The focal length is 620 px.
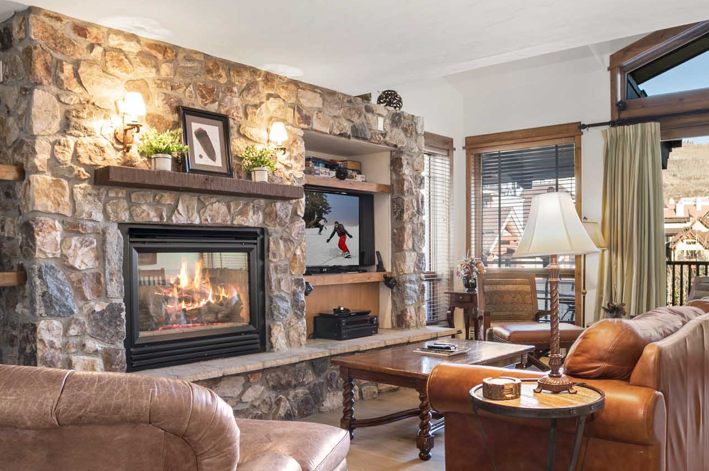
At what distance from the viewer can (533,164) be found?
6.87 metres

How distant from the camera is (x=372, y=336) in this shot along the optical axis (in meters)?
4.73

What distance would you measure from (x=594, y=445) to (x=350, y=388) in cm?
184

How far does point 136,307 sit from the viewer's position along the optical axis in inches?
144

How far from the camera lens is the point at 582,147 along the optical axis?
6.35 meters

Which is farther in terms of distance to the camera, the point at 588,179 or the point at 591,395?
the point at 588,179

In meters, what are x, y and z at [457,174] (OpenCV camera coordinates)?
(1.25, -0.72, 7.36)

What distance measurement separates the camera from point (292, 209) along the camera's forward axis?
14.7 ft

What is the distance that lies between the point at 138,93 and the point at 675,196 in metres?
4.88

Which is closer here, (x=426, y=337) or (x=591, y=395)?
(x=591, y=395)

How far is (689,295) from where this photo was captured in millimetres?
5615

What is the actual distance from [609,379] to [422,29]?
2.25 m

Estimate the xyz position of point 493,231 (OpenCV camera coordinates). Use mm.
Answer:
(1655, -47, 7150)

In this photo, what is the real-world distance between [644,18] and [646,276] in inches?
123

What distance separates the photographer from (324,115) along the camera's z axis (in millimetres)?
4717

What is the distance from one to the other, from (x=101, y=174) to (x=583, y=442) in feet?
8.96

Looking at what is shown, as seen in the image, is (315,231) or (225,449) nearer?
(225,449)

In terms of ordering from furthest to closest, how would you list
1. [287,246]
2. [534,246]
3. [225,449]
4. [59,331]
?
[287,246]
[59,331]
[534,246]
[225,449]

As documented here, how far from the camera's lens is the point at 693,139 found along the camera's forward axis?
5.69m

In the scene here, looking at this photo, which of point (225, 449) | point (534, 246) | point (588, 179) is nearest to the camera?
point (225, 449)

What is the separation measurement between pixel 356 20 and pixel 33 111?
1.70 metres

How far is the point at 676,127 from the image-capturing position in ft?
18.7

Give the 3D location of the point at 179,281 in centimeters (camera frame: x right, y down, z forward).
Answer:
(-106, 29, 395)
